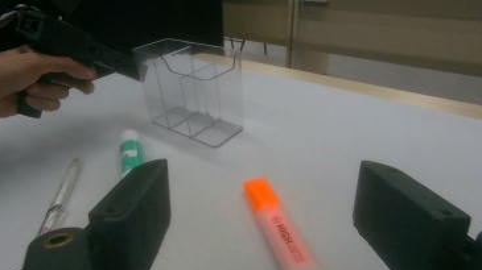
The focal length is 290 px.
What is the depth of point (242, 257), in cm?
22.3
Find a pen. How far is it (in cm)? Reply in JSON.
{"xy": [54, 217], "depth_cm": 25.8}
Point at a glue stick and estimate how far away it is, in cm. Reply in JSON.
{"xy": [130, 148], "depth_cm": 31.1}
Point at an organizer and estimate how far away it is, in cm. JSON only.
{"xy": [200, 115], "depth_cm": 34.3}
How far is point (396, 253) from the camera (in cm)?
7.8
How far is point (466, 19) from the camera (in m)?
1.259
